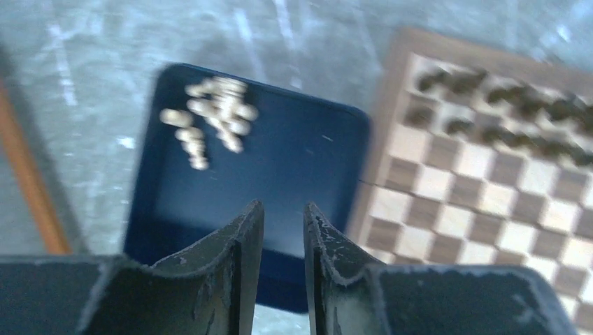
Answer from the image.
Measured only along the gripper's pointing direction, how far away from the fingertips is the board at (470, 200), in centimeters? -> 7.4
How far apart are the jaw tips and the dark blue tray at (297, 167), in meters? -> 0.154
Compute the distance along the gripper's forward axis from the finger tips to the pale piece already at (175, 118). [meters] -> 0.125
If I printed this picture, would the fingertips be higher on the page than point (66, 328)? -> yes
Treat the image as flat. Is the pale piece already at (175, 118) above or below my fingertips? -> above
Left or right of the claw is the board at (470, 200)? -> right
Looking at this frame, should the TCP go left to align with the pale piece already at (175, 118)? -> yes
